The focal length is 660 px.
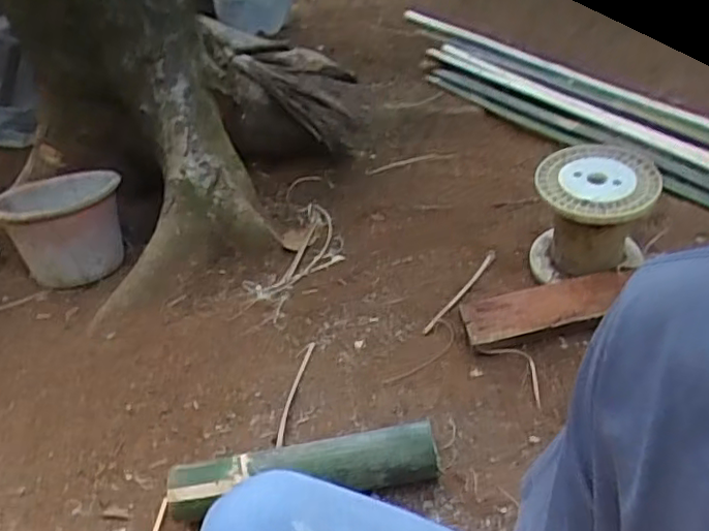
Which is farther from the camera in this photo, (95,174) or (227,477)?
(95,174)

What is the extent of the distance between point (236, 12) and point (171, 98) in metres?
0.94

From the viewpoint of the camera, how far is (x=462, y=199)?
151.9 centimetres

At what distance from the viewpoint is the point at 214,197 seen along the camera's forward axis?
4.746 feet

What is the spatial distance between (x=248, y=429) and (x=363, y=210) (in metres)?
0.62

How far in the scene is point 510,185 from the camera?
60.96 inches

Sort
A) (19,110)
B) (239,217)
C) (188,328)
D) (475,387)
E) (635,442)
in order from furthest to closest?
1. (19,110)
2. (239,217)
3. (188,328)
4. (475,387)
5. (635,442)

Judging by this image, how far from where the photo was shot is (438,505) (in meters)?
0.92

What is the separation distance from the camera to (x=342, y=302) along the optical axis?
1289mm

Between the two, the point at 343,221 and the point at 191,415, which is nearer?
the point at 191,415

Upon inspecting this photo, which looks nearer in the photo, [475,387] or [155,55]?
[475,387]

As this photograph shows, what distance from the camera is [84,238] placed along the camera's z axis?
139.1 cm

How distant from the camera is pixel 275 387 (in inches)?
44.64

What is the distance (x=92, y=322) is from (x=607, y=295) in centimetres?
97.0

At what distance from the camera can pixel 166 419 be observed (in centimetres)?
111.0

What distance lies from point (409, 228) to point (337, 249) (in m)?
0.17

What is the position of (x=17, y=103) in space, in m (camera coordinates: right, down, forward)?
(-1.104, -0.529, 2.164)

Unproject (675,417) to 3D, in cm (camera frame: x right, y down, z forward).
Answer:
(13.5, 6.4, 27.8)

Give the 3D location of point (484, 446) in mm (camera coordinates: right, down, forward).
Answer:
(193, 270, 983)

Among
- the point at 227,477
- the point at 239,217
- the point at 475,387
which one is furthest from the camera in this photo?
the point at 239,217

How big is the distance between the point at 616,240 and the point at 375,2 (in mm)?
1767

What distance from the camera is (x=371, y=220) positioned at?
1487mm

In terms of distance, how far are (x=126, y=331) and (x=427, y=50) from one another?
138.8cm
